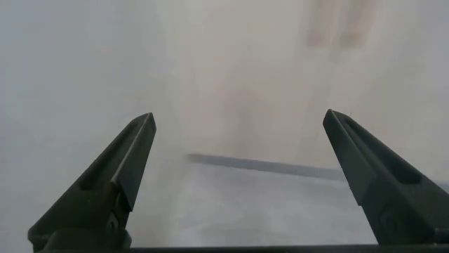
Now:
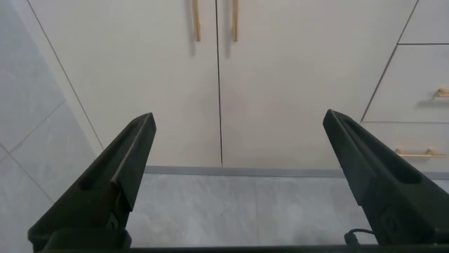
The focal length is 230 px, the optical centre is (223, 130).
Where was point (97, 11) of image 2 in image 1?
[227, 18]
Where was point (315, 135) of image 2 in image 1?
[397, 142]
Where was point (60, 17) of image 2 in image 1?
[194, 23]
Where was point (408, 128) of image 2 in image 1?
out of view
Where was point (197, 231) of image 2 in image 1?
[273, 223]
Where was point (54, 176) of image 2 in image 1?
[162, 158]
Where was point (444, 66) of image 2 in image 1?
out of view
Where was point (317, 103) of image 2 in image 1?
[407, 110]
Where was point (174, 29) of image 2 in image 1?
[290, 36]
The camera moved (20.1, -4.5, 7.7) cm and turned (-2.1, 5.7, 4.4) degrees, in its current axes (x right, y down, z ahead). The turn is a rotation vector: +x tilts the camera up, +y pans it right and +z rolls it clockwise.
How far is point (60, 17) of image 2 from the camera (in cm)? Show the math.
In image 1: (194, 23)
Lens distortion: small
Without the rotation = (194, 23) rotated by (2.1, -5.7, -4.4) degrees = (161, 14)
Disparity in x = 161 - 60 = 101 px
Pixels from centre = 161 - 223 = -62 px
Depth = (focal length × move right - pixels from centre × move ahead) / disparity = (230 × 20.1 - (-62) × 7.7) / 101 = (4623 - (-477.4)) / 101 = 5100.4 / 101 = 50.5 cm
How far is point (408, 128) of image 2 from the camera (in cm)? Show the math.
In image 1: out of view, so can't triangulate
Depth ≈ 64.5 cm
